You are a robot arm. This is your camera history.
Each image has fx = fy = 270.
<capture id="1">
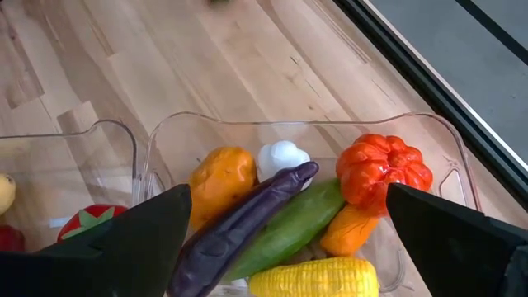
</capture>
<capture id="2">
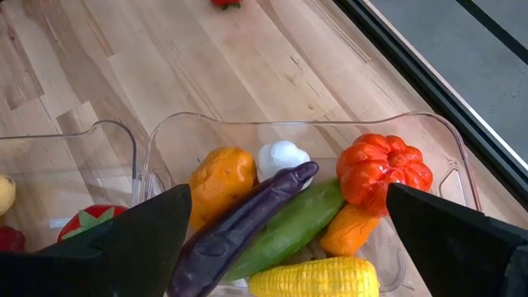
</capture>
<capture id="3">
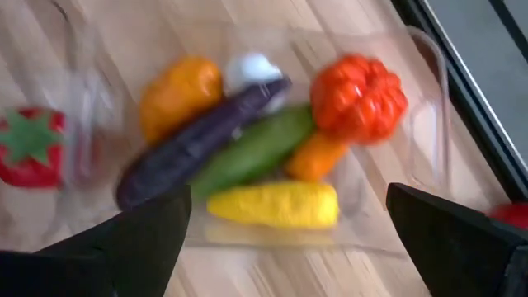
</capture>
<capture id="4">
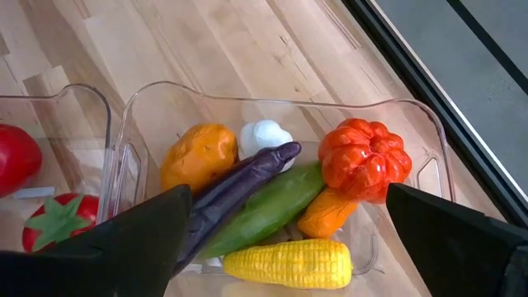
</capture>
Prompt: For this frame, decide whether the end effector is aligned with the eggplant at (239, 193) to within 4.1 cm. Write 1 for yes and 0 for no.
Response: 0

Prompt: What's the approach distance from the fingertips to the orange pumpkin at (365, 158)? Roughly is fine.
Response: About 11 cm

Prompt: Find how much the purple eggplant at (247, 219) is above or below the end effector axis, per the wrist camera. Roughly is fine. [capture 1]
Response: Down by 8 cm

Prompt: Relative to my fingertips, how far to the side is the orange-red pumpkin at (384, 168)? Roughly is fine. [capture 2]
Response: Right by 9 cm

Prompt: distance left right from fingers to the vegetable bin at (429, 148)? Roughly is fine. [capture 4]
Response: Right by 19 cm

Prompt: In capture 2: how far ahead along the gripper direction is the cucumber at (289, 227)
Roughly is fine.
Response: About 12 cm

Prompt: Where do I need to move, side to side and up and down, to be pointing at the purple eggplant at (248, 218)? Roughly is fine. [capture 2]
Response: Left by 3 cm, down by 8 cm

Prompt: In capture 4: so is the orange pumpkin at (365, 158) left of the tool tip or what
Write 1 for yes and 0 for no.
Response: 0

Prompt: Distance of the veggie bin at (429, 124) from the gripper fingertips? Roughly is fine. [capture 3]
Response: About 28 cm

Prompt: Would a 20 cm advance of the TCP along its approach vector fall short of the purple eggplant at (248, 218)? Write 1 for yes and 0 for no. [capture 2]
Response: 0

